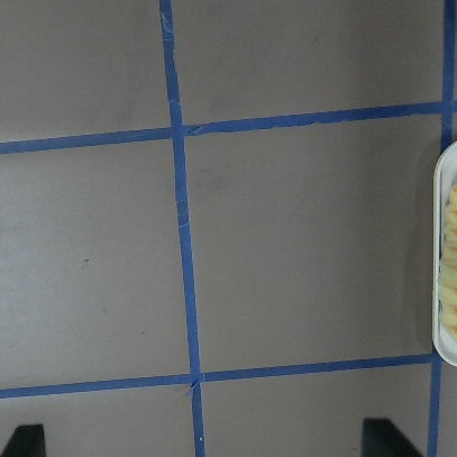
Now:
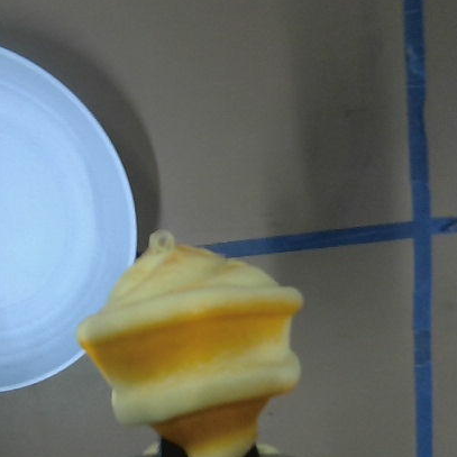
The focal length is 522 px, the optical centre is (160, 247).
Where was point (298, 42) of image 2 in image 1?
[93, 6]
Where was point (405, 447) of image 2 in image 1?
[177, 285]
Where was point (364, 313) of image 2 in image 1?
[144, 189]
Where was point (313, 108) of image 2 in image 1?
[105, 49]
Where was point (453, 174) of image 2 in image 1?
[193, 96]
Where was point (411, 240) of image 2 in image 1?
[171, 140]
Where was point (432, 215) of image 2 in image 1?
[183, 123]
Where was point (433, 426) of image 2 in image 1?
[194, 270]
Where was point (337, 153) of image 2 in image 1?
[121, 79]
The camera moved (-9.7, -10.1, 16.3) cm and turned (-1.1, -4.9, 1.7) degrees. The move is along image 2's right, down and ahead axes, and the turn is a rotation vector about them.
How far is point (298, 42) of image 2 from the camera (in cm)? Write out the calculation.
In image 1: (93, 6)
Lens distortion: small
With the camera's turn undone = (93, 6) rotated by (1.1, 4.9, -1.7) degrees = (130, -3)
Disparity in x = 130 - 298 = -168 px
Pixels from centre = 130 - 160 = -30 px
Depth = (focal length × move right - pixels from centre × move ahead) / disparity = (522 × (-9.7) - (-30) × 16.3) / (-168) = (-5063.4 - (-489)) / (-168) = -4574.4 / (-168) = 27.2 cm
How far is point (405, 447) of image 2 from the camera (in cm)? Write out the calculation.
In image 1: (177, 285)
Lens distortion: small
With the camera's turn undone = (177, 285) rotated by (1.1, 4.9, -1.7) degrees = (223, 274)
Disparity in x = 223 - 405 = -182 px
Pixels from centre = 223 - 160 = 63 px
Depth = (focal length × move right - pixels from centre × move ahead) / disparity = (522 × (-9.7) - 63 × 16.3) / (-182) = (-5063.4 - 1026.9) / (-182) = -6090.3 / (-182) = 33.5 cm
